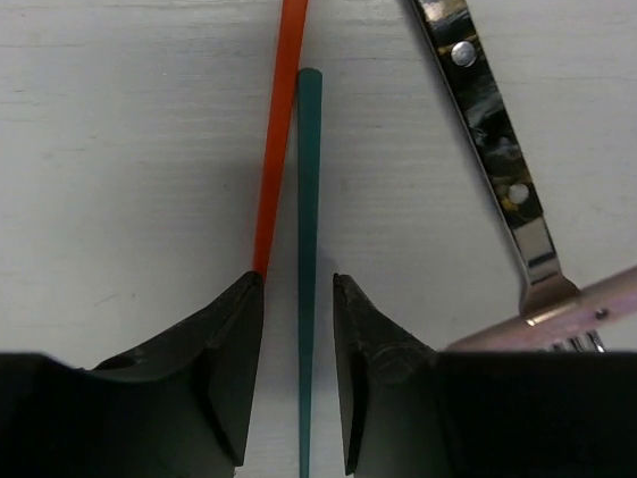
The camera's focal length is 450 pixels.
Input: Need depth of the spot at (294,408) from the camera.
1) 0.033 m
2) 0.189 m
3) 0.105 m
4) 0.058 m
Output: 2)
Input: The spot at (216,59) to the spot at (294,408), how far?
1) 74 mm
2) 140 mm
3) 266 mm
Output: 2)
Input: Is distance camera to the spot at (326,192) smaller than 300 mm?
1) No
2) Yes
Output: 2)
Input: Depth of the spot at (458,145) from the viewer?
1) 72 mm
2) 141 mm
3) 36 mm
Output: 2)
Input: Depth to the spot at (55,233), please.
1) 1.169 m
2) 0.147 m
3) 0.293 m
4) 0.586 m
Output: 2)
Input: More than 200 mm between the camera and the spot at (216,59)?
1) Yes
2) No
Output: 2)
